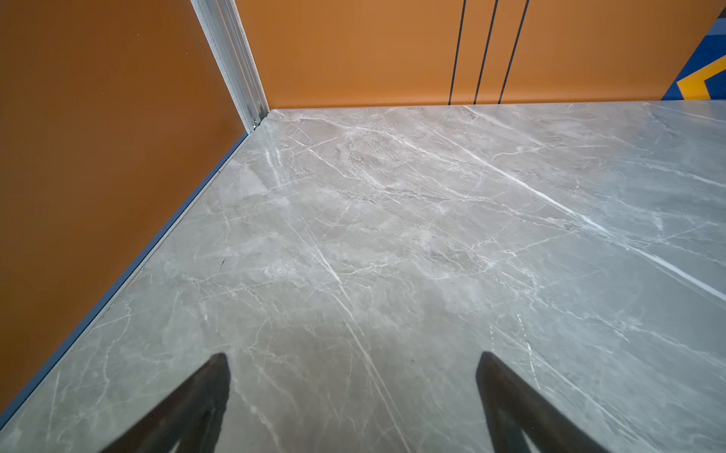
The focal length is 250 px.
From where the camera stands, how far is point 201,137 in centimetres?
37.9

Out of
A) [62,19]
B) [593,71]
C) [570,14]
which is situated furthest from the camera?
[593,71]

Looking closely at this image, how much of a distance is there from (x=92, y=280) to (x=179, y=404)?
0.294 meters

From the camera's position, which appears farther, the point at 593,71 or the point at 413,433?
the point at 593,71

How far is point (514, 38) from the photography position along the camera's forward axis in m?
0.337

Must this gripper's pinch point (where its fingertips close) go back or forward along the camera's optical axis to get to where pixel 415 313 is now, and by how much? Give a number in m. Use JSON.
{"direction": "forward", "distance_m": 0.083}

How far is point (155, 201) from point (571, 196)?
0.455 metres

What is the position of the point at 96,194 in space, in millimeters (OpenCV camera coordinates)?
(-265, -26, 260)

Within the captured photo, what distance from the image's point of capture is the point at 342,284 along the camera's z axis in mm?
199

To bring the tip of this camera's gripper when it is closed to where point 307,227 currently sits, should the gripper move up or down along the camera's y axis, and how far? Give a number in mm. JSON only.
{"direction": "up", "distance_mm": 47}

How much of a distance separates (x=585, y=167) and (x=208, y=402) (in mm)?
341

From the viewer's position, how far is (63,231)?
0.239m

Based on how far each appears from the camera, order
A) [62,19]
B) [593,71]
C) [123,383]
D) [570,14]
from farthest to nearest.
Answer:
[593,71] → [570,14] → [62,19] → [123,383]

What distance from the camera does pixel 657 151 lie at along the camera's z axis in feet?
0.837

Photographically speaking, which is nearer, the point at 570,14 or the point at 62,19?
the point at 62,19

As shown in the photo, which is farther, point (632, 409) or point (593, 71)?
point (593, 71)

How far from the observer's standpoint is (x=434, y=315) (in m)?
0.175

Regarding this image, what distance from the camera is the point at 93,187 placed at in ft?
0.844

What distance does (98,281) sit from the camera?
26.6 centimetres

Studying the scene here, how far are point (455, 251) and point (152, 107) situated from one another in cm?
37.5

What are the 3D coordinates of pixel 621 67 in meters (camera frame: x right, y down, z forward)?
(0.353, -0.192, 0.336)

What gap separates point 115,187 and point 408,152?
1.074 ft

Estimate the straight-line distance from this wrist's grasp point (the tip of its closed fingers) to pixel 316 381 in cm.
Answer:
7.9

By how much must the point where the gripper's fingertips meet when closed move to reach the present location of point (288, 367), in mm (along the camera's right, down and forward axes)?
(-42, 37, 70)

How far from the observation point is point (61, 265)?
23.8 cm

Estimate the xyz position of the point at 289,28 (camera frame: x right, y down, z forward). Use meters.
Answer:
(-0.097, -0.272, 0.380)
